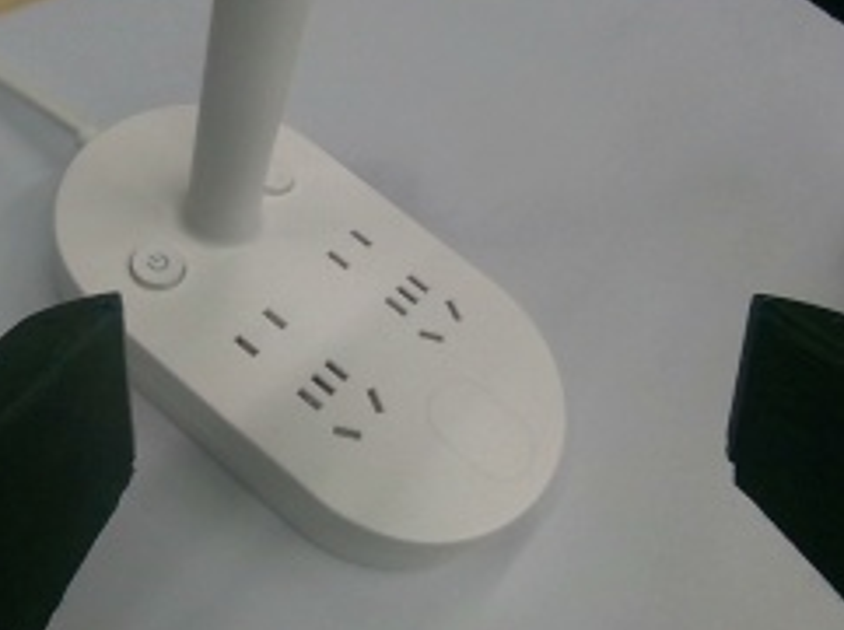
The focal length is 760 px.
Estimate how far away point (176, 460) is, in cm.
22.7
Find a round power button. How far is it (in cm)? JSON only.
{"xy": [155, 264], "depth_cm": 22.5}
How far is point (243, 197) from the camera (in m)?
0.220
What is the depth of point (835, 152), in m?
0.408
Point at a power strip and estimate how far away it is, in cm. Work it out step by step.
Pixel: (341, 362)
Endpoints: (96, 145), (521, 516)
Apparent size = sqrt((521 - 96)^2 + (516 - 145)^2) = 564 px
Physical size ≈ 17.3 cm
Depth = focal length * physical size / apparent size = 760 * 17.3 / 564 = 23.3 cm
